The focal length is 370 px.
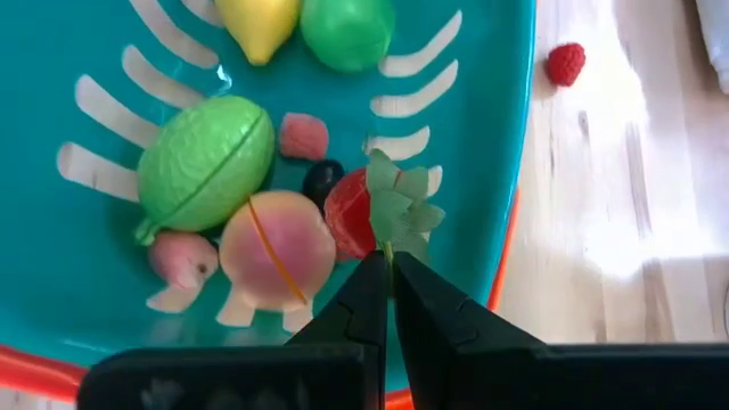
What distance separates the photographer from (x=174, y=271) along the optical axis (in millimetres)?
160

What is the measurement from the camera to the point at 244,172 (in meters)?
0.16

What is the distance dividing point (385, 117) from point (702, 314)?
0.26 m

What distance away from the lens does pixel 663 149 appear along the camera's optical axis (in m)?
0.27

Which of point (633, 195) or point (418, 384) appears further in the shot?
point (633, 195)

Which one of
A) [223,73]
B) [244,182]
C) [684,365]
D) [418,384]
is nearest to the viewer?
[684,365]

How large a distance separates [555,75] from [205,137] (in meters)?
0.23

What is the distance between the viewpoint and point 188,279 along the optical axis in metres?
0.16

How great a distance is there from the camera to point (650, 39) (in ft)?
0.93

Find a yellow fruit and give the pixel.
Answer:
[261,23]

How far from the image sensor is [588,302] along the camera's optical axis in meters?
0.24

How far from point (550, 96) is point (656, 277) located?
0.14 m

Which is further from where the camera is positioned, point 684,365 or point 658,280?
point 658,280

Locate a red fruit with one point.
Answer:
[349, 216]

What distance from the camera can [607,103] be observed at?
266 mm

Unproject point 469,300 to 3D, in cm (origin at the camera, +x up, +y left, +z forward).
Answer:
(-1.9, -2.1, 7.5)

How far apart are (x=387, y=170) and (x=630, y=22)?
284 millimetres

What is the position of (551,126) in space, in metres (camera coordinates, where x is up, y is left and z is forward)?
(0.053, -0.129, 0.252)

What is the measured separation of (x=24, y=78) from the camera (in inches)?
5.73
